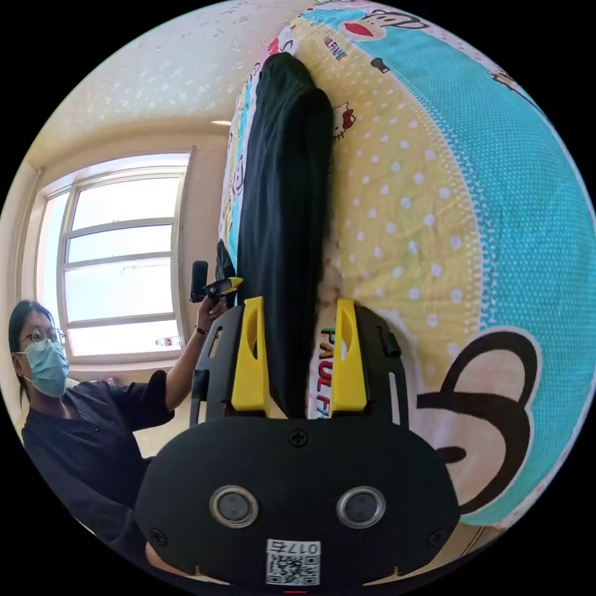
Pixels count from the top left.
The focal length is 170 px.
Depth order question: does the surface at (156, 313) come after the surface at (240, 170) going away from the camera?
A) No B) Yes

B

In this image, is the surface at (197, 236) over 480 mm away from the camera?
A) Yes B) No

A

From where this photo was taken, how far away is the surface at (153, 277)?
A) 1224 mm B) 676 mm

A

